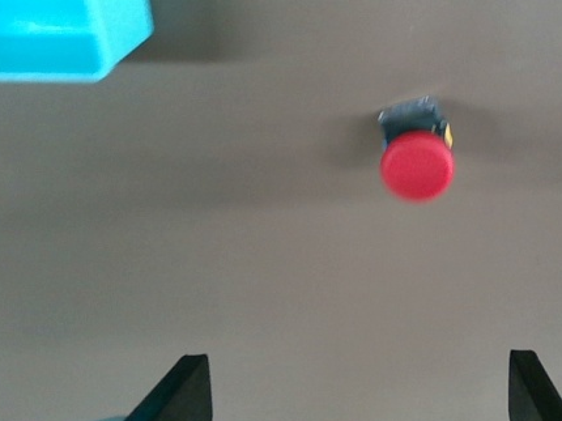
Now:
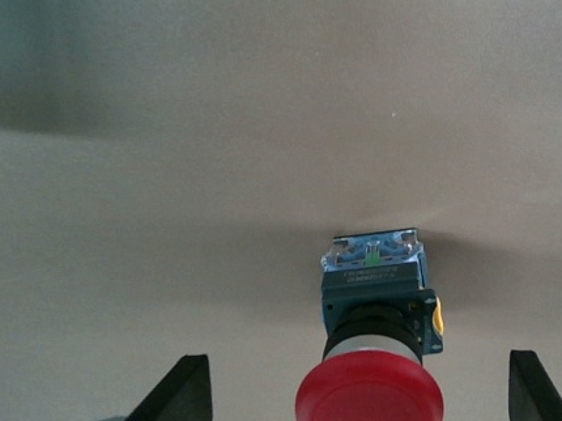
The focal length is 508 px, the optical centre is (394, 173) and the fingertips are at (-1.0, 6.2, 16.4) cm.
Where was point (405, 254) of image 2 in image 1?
[427, 105]
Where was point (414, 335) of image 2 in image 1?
[437, 136]
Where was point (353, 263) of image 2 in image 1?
[397, 113]
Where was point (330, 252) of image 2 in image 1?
[382, 113]
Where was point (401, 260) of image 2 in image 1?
[425, 107]
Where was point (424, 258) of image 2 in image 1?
[438, 106]
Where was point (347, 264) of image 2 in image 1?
[393, 115]
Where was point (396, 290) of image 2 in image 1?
[424, 119]
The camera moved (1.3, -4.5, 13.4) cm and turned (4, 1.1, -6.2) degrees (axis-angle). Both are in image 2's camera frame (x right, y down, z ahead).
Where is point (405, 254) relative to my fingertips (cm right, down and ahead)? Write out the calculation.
Match in image 1: (427, 105)
Lens distortion: small
With the camera's turn undone = (427, 105) rotated by (-4, -1.1, 6.2) degrees = (422, 144)
Disparity in y = 144 - 254 = -110 px
Pixels from centre = 144 - 173 = -29 px
Depth = (focal length · move down - pixels from centre · move ahead) / disparity = (508 · (-4.5) - (-29) · 13.4) / (-110) = (-2286 - (-388.6)) / (-110) = -1897.4 / (-110) = 17.2 cm
Right of the camera = (x - centre x) · depth / focal length = (405 - 394) · 17.2 / 508 = 0.4 cm
Down from the camera = (y - centre y) · depth / focal length = (254 - 173) · 17.2 / 508 = 2.7 cm
Offset = (right, down, depth) - fingertips = (0.4, 2.7, 17.2) - (-1.0, 6.2, 16.4) = (1.4, -3.5, 0.8) cm
Between the fingers? no
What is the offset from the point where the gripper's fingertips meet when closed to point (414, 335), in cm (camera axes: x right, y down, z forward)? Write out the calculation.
Match in image 1: (437, 136)
Lens distortion: small
With the camera's turn undone = (437, 136) rotated by (-4, -1.1, 6.2) degrees = (429, 176)
Disparity in y = 176 - 335 = -159 px
Pixels from centre = 176 - 173 = 3 px
Depth = (focal length · move down - pixels from centre · move ahead) / disparity = (508 · (-4.5) - 3 · 13.4) / (-159) = (-2286 - 40.2) / (-159) = -2326.2 / (-159) = 14.6 cm
Right of the camera = (x - centre x) · depth / focal length = (414 - 394) · 14.6 / 508 = 0.6 cm
Down from the camera = (y - centre y) · depth / focal length = (335 - 173) · 14.6 / 508 = 4.7 cm
Offset = (right, down, depth) - fingertips = (0.6, 4.7, 14.6) - (-1.0, 6.2, 16.4) = (1.6, -1.5, -1.8) cm
Between the fingers? maybe
